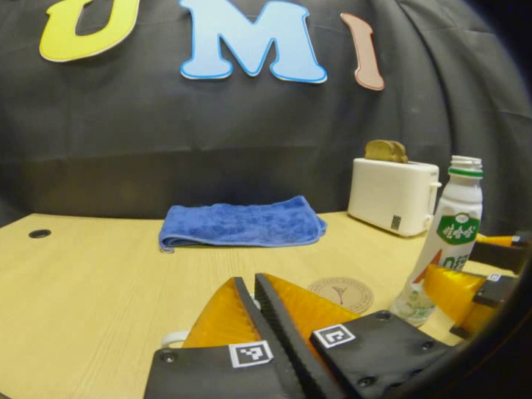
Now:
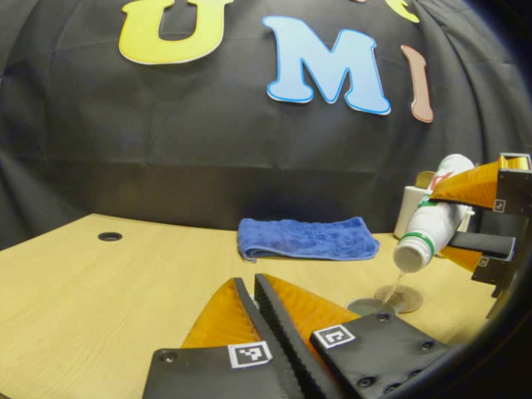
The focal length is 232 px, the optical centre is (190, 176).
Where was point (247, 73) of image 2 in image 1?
[164, 56]
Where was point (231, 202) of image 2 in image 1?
[161, 190]
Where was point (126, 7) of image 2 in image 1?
[49, 9]
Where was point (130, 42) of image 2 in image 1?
[49, 42]
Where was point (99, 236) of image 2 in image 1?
[30, 235]
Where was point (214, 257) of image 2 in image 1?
[131, 249]
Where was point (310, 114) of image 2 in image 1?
[231, 89]
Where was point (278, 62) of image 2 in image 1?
[193, 40]
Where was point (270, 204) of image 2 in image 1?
[197, 189]
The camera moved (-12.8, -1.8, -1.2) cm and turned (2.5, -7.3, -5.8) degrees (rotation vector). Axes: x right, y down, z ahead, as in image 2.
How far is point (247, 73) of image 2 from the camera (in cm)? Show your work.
In image 1: (164, 56)
Lens distortion: too large to triangulate
Depth ≈ 56.7 cm
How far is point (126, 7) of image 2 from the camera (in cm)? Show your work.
In image 1: (49, 9)
Lens distortion: too large to triangulate
Depth ≈ 58.2 cm
